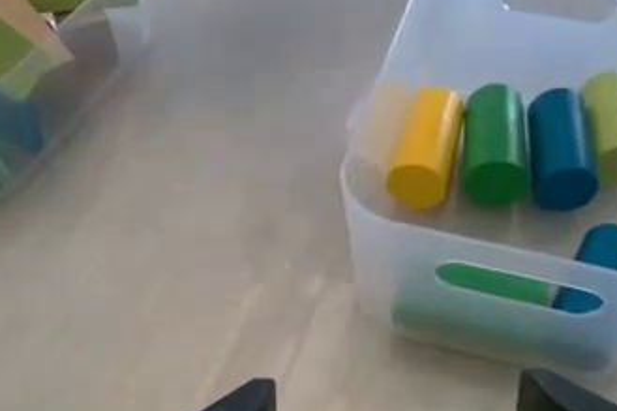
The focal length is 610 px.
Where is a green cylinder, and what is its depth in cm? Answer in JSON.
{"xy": [496, 179], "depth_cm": 28.8}
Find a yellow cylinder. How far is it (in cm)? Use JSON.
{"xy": [424, 152], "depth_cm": 28.8}
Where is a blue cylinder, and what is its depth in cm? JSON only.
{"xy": [559, 128], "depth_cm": 29.4}
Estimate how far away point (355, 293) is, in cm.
28.3
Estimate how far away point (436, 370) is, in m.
0.260
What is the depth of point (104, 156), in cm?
33.7
